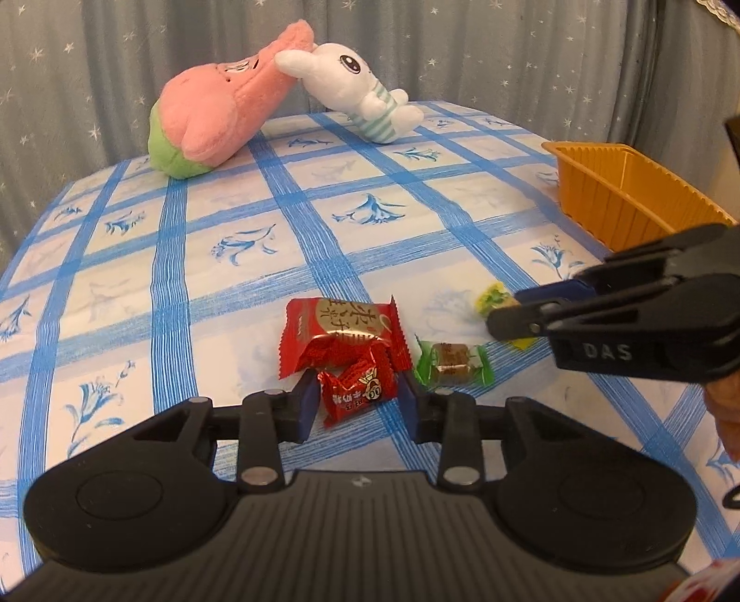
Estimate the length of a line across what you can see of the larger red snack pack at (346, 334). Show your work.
True size ≈ 6.2 cm
Opposite edges: (281, 338), (402, 331)
Size in the image = √((402 - 281)² + (338 - 331)²) = 121 px
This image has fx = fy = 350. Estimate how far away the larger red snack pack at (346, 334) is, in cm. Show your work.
Distance from the camera = focal length · true size / size in the image = 350 · 6.2 / 121 = 17.9 cm
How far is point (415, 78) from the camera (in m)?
0.659
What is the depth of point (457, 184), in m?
0.337
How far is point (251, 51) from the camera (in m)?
0.447
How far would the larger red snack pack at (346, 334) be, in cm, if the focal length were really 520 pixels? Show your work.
Distance from the camera = focal length · true size / size in the image = 520 · 6.2 / 121 = 26.6 cm
